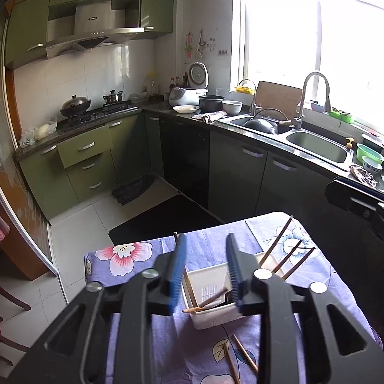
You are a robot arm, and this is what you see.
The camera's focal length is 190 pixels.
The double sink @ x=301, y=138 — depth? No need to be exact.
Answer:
39 inches.
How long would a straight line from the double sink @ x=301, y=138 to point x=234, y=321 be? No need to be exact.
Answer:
43 inches.
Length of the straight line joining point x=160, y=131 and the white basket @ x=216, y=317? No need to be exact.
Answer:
60 inches.
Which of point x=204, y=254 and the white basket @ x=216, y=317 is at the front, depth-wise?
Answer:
The white basket @ x=216, y=317.
